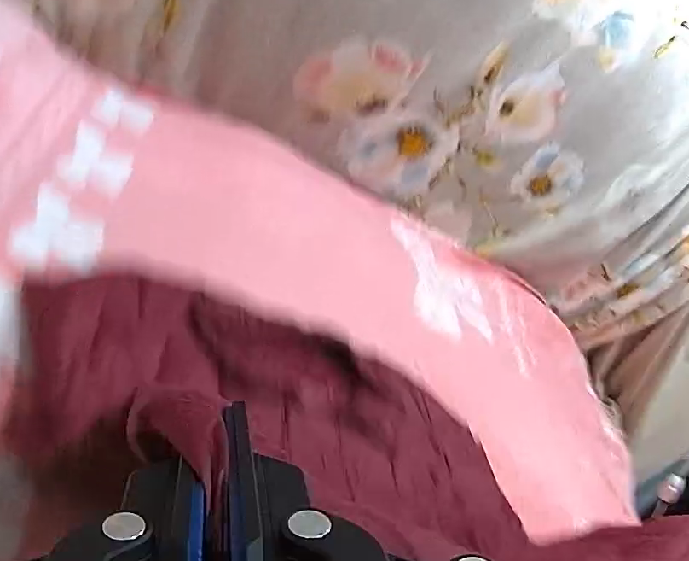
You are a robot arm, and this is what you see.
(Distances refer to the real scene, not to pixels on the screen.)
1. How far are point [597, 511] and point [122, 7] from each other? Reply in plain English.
approx 44.3 inches
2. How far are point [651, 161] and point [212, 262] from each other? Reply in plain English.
approx 37.6 inches
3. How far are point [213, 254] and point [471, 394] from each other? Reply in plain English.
approx 17.0 inches
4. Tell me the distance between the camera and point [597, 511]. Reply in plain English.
Point [597, 511] sits about 31.3 inches away.
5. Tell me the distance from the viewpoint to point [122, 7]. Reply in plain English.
Around 26.0 inches.
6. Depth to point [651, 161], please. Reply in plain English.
Estimated at 39.1 inches.
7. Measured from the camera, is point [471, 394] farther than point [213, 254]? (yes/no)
Yes.
